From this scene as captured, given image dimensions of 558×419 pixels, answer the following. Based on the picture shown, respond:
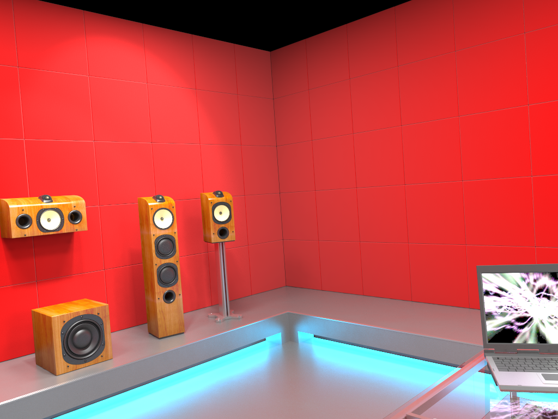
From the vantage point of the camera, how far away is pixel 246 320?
12.8 feet

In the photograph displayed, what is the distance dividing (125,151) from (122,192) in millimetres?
334

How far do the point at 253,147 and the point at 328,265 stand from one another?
1.41 m

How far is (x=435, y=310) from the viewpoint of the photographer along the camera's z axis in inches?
150

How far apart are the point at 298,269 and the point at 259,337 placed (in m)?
1.33

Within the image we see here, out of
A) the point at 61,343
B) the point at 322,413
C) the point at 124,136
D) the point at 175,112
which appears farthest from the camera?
the point at 175,112

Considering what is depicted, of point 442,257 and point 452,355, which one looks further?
point 442,257

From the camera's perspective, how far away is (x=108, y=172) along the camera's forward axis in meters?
3.81

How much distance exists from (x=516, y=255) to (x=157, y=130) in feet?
9.88

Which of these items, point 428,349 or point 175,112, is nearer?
point 428,349

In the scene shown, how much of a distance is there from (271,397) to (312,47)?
326cm

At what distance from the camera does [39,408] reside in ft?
8.74

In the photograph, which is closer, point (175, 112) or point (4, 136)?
point (4, 136)

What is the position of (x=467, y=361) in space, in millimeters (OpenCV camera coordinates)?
(590, 476, 1515)

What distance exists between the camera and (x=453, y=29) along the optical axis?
3720 millimetres

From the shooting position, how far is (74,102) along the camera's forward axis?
3630mm

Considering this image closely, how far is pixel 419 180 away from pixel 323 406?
204cm

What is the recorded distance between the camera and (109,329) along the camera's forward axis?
315 cm

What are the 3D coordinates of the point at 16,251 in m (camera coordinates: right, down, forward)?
(-1.81, 0.29, 3.32)

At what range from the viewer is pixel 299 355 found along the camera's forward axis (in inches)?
146

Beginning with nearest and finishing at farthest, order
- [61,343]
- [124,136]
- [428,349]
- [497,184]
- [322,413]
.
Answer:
[322,413] → [61,343] → [428,349] → [497,184] → [124,136]

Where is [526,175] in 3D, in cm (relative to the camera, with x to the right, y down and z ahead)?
(176, -24, 343)

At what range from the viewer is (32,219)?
3.19 m
